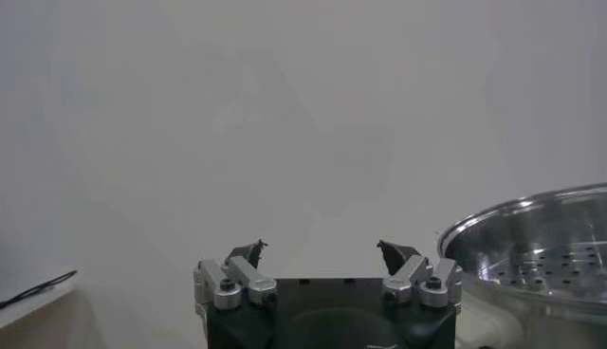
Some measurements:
range to point x=282, y=156:
64.0 centimetres
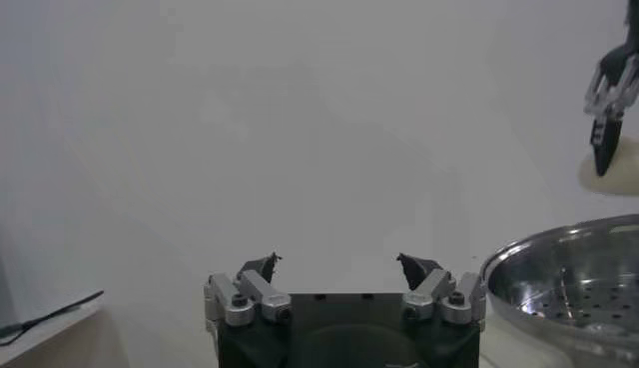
range to point x=96, y=127:
63.9 centimetres
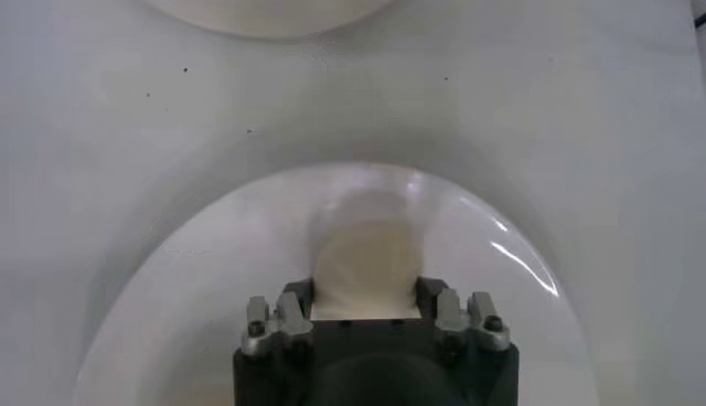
range to point x=462, y=19:
29.0 centimetres
